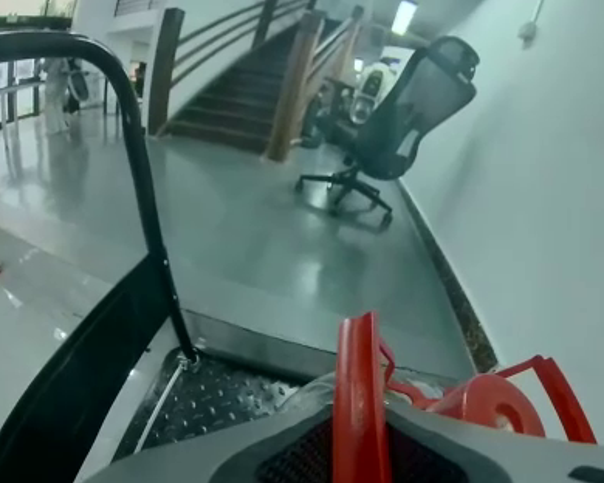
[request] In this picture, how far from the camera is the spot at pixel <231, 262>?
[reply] 82.9 centimeters
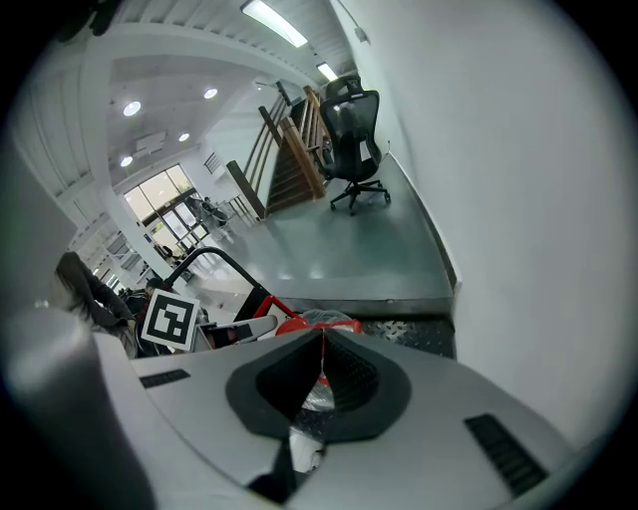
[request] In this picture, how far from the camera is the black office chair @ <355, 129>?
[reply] 84.2 centimeters
